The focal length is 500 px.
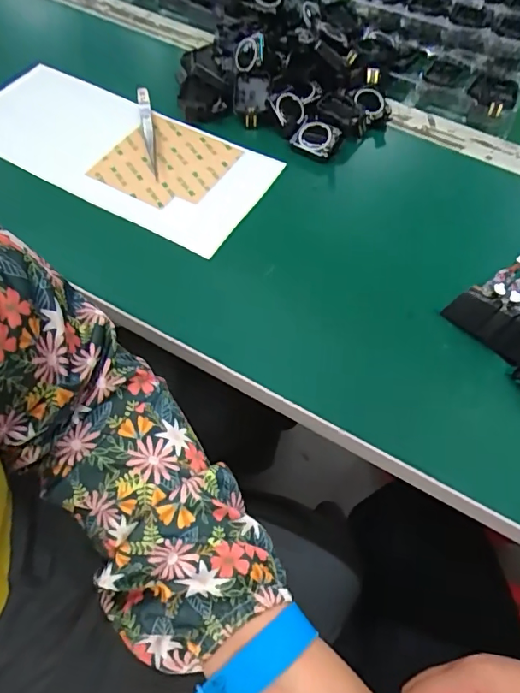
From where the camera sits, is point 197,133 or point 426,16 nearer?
point 197,133

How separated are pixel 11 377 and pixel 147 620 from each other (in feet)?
0.446

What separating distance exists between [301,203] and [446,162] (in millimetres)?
144

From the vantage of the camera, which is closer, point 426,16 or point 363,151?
point 363,151

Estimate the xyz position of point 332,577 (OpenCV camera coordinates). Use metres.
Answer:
(0.068, 0.218, 0.476)

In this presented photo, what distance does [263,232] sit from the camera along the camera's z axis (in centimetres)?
47.0

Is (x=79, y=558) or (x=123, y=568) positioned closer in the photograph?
(x=123, y=568)

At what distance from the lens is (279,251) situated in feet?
1.581

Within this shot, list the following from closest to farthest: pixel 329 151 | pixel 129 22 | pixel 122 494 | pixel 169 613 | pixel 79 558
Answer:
pixel 169 613
pixel 122 494
pixel 79 558
pixel 329 151
pixel 129 22

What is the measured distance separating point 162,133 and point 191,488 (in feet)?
1.147

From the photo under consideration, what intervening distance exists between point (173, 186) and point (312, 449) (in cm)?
76.3

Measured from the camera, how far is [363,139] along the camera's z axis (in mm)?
470

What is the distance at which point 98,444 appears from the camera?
275 millimetres

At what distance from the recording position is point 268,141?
1.540ft

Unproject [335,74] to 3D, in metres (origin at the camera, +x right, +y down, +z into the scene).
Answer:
(0.075, -0.270, 0.499)

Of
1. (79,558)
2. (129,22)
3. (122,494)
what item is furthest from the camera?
(129,22)

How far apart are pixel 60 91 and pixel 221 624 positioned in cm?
53.0

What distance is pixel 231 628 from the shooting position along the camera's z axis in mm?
247

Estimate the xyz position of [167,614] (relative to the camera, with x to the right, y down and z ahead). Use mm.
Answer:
(-45, 130, 245)

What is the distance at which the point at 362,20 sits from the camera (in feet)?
1.908

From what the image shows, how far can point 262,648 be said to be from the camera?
0.245 meters

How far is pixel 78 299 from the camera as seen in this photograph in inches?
12.09

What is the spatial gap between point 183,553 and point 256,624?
4.9 cm
